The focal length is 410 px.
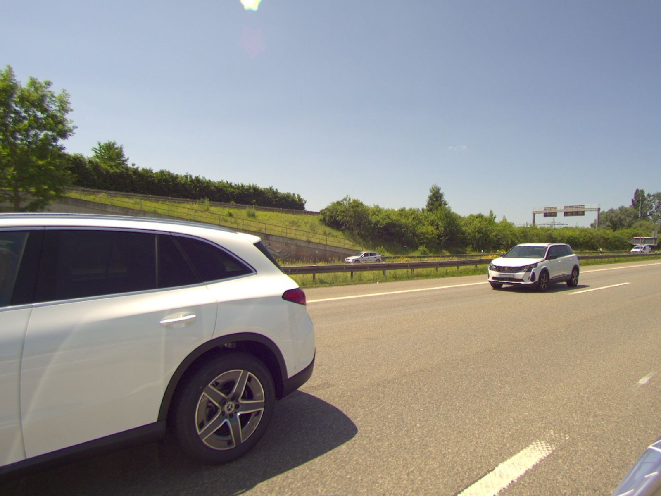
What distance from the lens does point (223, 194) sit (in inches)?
2417

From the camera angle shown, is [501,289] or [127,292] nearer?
[127,292]

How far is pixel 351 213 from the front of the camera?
50.4 metres

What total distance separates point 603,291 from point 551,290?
151 centimetres

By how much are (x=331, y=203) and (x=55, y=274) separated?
51528 mm

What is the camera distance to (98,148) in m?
53.5

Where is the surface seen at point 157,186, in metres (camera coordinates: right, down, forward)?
(-23.21, -7.95, 55.14)

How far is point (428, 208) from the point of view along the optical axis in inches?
2403

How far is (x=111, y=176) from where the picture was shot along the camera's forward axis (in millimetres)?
51340

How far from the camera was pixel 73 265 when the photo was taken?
2407 mm

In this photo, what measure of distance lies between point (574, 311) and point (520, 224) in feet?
220

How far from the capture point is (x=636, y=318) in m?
8.43

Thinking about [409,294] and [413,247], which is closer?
[409,294]

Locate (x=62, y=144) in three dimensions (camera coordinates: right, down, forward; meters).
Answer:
(-10.72, -4.02, 16.46)

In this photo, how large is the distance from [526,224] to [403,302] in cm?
6663

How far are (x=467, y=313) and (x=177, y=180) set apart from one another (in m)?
54.0

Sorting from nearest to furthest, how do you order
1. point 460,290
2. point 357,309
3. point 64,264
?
1. point 64,264
2. point 357,309
3. point 460,290

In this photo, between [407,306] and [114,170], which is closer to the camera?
[407,306]

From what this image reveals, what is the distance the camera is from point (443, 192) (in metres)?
65.0

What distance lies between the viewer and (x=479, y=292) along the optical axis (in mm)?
13096

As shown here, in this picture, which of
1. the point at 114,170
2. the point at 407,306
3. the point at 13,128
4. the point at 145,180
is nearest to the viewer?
the point at 407,306

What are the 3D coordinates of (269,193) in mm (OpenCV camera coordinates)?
(-9771, -8499, 66633)

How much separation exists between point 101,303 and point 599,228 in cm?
9372
